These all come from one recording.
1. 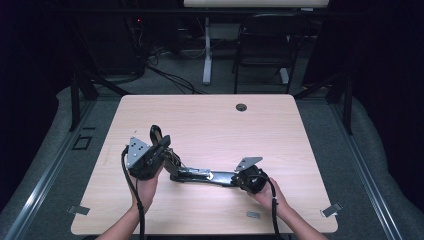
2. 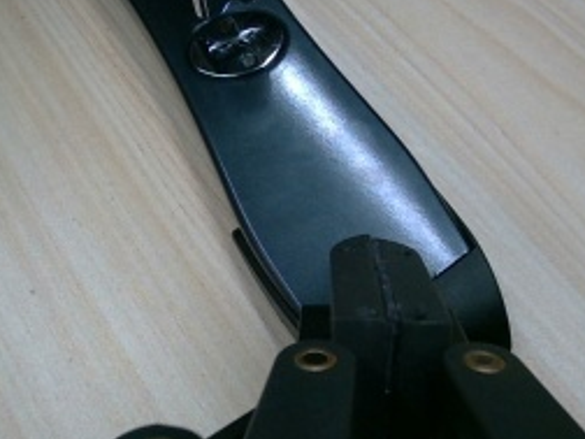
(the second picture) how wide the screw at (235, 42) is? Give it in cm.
My estimate is 2.6 centimetres.
